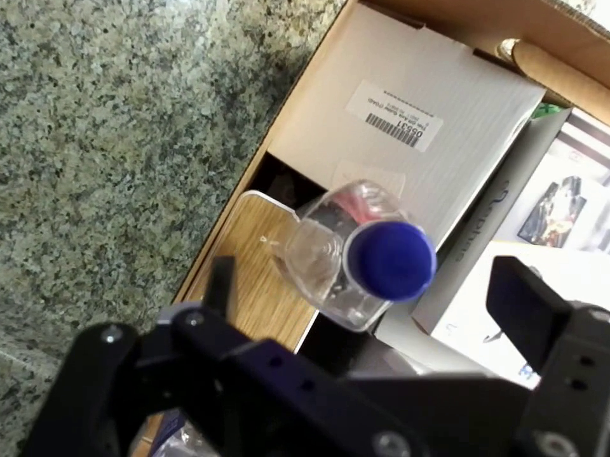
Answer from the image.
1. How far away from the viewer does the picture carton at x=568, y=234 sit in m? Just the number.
0.315
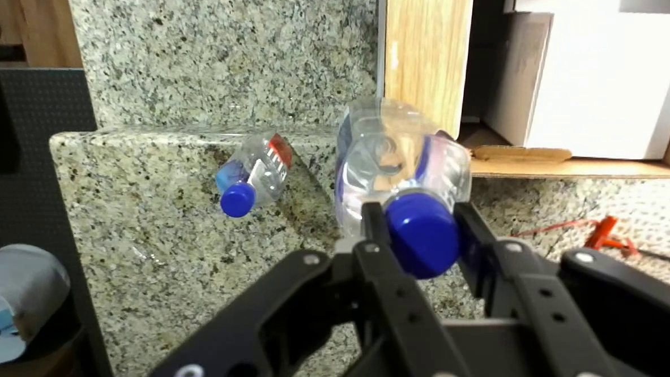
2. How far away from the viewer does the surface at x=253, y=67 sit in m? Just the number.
0.643
